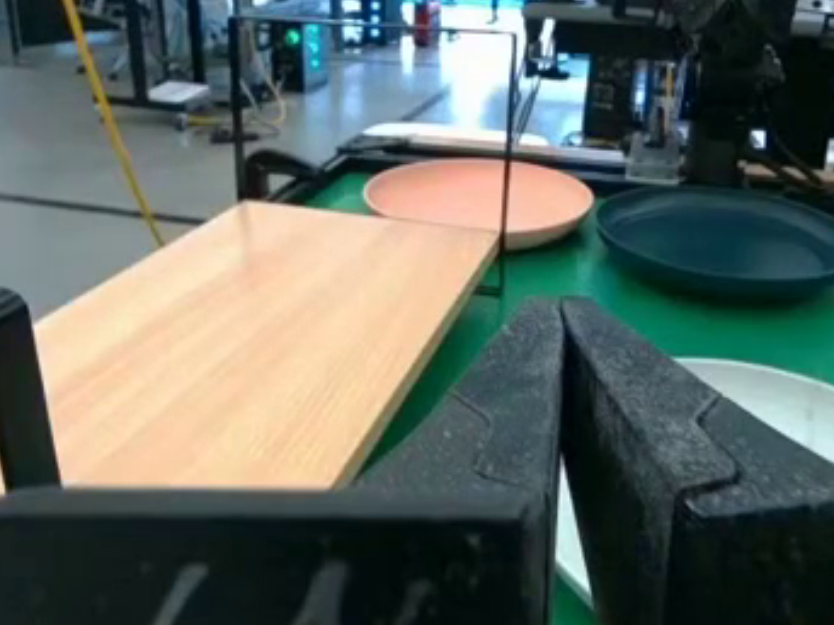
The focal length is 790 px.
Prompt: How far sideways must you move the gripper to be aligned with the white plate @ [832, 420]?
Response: 164 mm to the right.

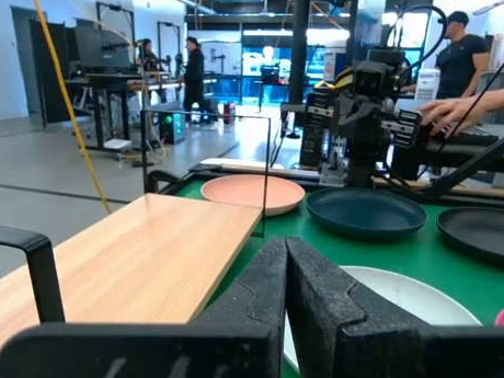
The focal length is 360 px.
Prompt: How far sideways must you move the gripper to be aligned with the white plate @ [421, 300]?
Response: 173 mm to the right.

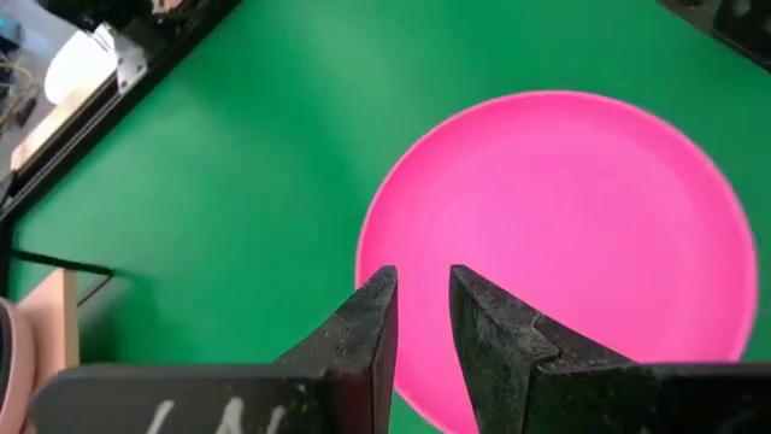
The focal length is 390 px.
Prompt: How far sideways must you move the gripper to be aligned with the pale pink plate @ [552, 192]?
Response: 84 mm to the right.

